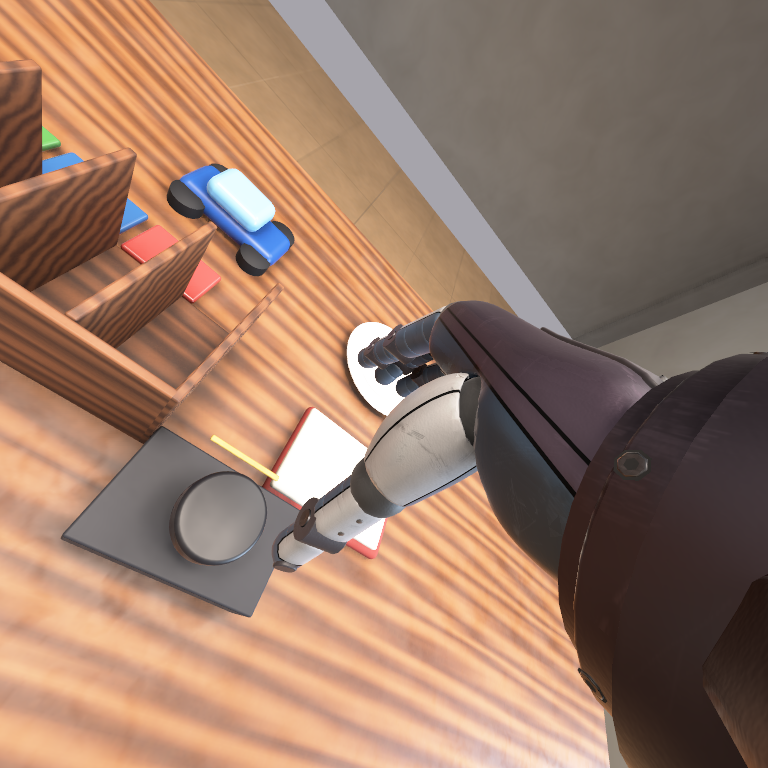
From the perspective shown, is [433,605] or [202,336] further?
[433,605]

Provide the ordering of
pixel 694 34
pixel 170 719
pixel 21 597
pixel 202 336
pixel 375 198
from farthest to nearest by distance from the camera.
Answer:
1. pixel 694 34
2. pixel 375 198
3. pixel 202 336
4. pixel 170 719
5. pixel 21 597

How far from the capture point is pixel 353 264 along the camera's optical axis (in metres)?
0.652

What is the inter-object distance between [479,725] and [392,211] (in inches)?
105.94

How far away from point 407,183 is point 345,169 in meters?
0.796

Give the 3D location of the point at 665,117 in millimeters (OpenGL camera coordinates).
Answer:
(2489, 2356, -2984)

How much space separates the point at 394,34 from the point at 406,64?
0.766 ft

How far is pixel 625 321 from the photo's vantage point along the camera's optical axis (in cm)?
427.8

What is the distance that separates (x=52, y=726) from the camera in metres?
0.234

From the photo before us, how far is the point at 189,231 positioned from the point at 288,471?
0.336 m

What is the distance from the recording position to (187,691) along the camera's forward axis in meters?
0.285

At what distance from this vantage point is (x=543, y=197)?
366.6 centimetres

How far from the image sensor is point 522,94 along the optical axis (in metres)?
3.140

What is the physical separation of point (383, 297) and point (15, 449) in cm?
55.3

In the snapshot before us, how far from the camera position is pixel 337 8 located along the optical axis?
10.117ft

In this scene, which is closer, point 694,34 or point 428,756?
point 428,756

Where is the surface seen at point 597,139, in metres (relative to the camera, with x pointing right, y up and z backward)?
(2.032, 2.327, -3.213)

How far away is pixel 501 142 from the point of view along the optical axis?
11.265 feet

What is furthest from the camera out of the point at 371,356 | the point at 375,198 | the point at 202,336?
the point at 375,198

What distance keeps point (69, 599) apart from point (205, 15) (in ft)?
9.207

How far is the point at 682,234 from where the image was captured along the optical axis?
3.549m

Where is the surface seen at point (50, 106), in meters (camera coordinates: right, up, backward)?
(-0.374, 0.311, -0.379)

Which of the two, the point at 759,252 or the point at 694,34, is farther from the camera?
the point at 759,252
